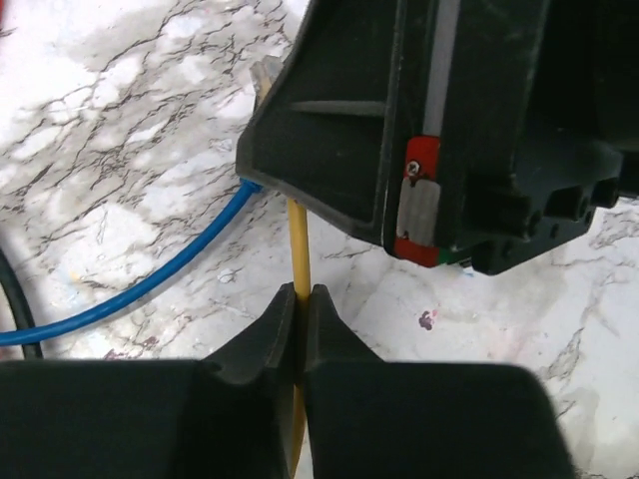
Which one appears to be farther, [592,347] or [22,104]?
[592,347]

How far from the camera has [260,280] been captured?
19.4cm

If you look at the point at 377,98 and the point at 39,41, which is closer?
the point at 377,98

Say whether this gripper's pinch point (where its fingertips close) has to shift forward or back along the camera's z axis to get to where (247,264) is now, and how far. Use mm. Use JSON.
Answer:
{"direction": "forward", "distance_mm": 45}

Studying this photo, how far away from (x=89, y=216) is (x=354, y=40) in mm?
157

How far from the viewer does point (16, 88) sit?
18.8cm

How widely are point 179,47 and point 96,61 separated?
42mm

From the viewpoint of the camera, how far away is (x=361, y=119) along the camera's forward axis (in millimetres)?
86

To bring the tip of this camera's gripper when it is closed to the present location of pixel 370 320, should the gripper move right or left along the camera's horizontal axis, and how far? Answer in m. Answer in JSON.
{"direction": "right", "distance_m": 0.031}

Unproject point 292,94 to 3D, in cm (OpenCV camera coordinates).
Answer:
(-0.8, -4.1, 10.6)

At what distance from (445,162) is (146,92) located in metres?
0.197

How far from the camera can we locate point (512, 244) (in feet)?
0.197

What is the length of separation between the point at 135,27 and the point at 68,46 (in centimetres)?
3.5

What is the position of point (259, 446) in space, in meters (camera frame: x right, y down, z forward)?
(-0.010, 0.033, 0.063)

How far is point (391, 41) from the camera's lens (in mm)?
77

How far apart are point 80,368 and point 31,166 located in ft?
0.637

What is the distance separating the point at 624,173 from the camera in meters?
0.073

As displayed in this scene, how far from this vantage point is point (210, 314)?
18.6cm

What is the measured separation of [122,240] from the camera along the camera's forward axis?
184 mm

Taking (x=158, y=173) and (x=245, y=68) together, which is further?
(x=245, y=68)

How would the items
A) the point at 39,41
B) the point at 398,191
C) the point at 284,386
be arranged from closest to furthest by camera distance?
the point at 398,191
the point at 284,386
the point at 39,41

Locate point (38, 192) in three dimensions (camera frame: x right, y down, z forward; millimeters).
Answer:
(-133, -24, 181)

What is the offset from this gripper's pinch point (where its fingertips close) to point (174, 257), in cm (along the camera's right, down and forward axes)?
(-6.0, -1.3, 2.6)

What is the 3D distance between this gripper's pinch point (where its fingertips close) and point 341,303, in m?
0.054

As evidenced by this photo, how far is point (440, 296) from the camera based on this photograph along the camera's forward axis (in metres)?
0.211

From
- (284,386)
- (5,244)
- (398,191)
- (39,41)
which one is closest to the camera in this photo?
(398,191)
